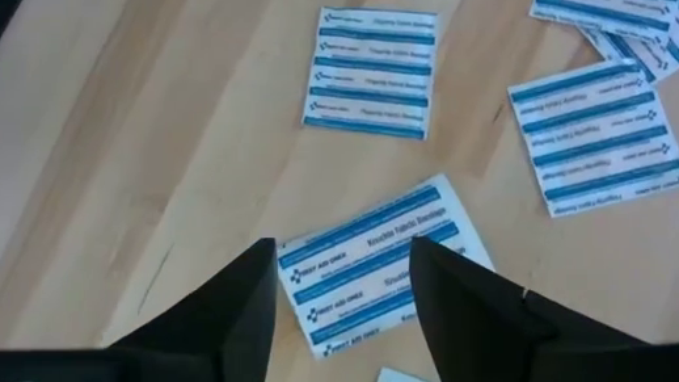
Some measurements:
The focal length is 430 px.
Operator: If this photo were mirrored left to right, would the striped packet at pixel (x=607, y=162) end up on the right half?
A: no
B: yes
Robot: A
Operator: In Hebrew reading order, which of the blue-striped packet at pixel (x=345, y=280) or the striped packet at pixel (x=607, y=162) would be read last?
A: the striped packet
B: the blue-striped packet
Robot: B
